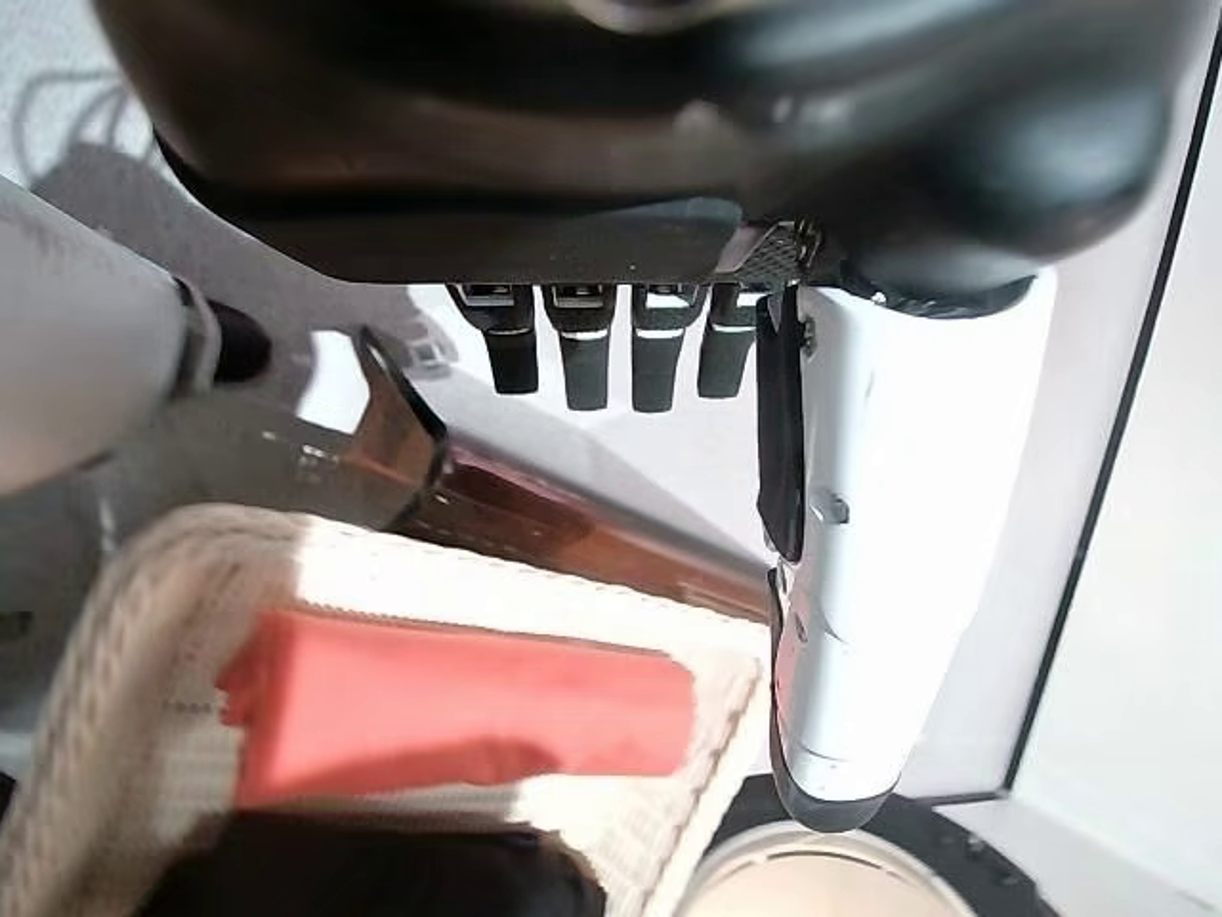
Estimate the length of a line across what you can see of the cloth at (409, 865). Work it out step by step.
Real span ≈ 19.6 cm
Edges: (176, 865), (575, 865)
Span in pixels = 575 - 176 = 399 px
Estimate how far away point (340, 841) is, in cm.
27.6
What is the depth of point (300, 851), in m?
0.265
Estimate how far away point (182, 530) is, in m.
0.193
